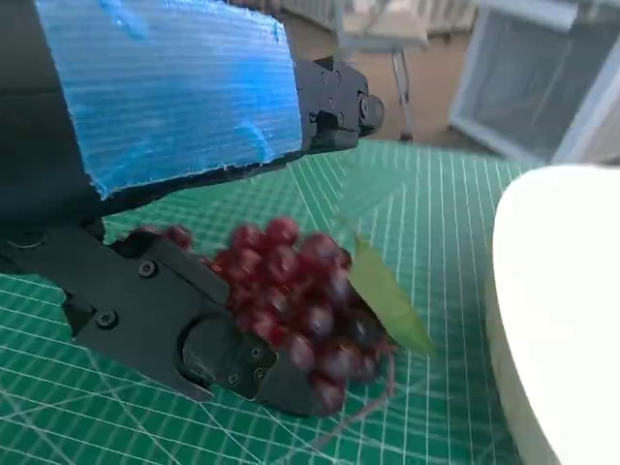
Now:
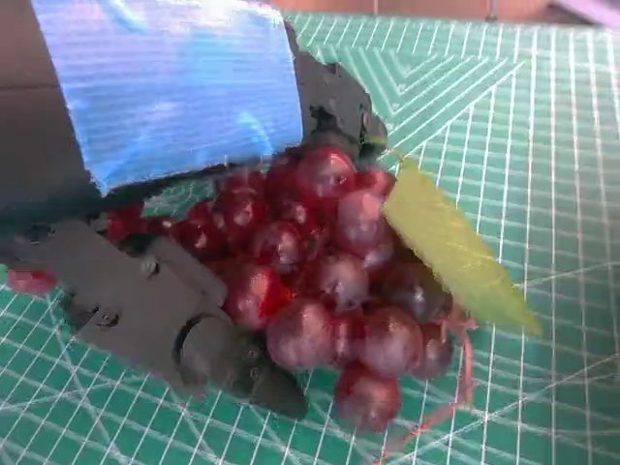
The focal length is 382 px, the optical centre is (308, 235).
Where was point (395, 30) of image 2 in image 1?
hidden
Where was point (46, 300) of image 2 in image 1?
hidden
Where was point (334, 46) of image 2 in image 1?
hidden
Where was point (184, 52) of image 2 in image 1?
moved
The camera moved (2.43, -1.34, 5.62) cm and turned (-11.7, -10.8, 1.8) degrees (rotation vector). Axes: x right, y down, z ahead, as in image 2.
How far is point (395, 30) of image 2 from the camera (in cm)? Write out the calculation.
Match in image 1: hidden, so can't triangulate
Depth ≈ 24.2 cm
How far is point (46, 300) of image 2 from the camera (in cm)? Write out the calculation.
Match in image 1: hidden, so can't triangulate
Depth ≈ 15.2 cm
